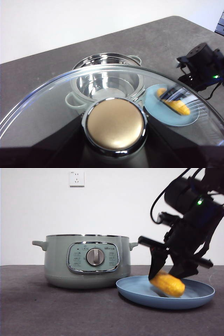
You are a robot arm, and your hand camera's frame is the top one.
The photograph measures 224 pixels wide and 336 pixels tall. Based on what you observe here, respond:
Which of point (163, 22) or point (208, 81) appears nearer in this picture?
point (208, 81)

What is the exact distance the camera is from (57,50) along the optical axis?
864 mm

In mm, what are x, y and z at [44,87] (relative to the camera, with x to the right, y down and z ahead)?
(-83, 4, 191)

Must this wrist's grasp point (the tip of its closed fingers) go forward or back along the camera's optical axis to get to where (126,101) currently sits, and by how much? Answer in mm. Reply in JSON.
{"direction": "back", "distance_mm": 27}

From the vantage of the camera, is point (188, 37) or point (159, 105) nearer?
point (159, 105)

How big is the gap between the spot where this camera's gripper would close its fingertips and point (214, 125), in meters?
0.105

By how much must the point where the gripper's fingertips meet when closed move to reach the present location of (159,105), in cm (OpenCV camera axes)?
(16.1, 4.9, 43.5)

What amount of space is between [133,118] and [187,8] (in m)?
1.339

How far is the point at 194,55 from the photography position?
1.400 ft

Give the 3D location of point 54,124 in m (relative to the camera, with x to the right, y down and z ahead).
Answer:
(-0.190, 0.127, 0.508)

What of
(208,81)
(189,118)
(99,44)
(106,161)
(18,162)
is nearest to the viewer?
(18,162)

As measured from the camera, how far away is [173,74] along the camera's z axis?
0.699m

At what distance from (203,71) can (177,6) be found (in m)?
0.880

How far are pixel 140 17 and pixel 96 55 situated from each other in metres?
0.593

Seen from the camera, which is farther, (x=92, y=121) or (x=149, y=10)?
(x=149, y=10)

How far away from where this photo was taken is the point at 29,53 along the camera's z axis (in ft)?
2.688

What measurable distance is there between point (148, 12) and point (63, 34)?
555mm

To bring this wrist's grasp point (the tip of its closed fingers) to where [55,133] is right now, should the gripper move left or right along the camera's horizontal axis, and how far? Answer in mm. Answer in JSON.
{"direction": "left", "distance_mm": 34}

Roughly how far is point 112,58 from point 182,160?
52.8 centimetres

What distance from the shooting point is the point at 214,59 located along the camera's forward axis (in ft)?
1.344

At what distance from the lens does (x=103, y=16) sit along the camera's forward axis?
2.925 feet

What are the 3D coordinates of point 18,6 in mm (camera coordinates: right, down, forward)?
(-404, -326, 667)

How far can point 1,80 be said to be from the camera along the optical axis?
699 mm

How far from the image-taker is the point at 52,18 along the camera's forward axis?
767 millimetres

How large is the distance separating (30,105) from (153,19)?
107.4 centimetres

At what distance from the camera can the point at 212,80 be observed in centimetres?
43.0

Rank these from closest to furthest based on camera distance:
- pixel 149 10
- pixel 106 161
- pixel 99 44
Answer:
pixel 106 161, pixel 99 44, pixel 149 10
